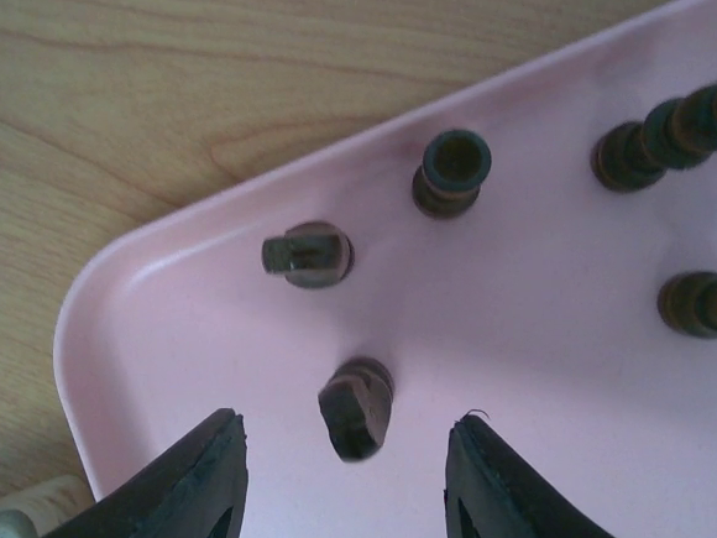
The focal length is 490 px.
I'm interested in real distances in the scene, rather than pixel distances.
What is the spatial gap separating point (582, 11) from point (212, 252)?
119 mm

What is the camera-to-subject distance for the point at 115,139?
14.0 centimetres

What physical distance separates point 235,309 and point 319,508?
0.059 meters

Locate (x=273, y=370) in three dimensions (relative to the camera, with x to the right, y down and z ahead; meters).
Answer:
(-0.023, 0.028, 0.132)

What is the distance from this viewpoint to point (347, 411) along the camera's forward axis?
0.094 m

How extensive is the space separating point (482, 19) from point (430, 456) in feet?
0.388

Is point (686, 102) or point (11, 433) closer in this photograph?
point (686, 102)

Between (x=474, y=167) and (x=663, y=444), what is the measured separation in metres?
0.088

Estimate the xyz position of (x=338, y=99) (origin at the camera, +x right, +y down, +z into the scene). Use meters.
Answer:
(-0.006, -0.047, 0.134)

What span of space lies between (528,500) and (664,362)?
8.4 cm

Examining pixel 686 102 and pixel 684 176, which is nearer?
pixel 686 102

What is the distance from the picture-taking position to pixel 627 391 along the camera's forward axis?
0.408 ft

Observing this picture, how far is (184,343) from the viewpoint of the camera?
134mm

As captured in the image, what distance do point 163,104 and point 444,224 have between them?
8.8 cm

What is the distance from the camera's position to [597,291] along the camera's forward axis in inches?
4.93

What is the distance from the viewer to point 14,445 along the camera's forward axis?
14.1 cm

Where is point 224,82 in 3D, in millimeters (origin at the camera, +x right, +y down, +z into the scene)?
(-39, -53, 137)

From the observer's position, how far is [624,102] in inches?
4.92

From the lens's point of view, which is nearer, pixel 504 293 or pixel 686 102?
pixel 686 102

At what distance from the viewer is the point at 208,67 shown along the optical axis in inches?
5.42

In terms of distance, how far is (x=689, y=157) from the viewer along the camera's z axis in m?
0.096
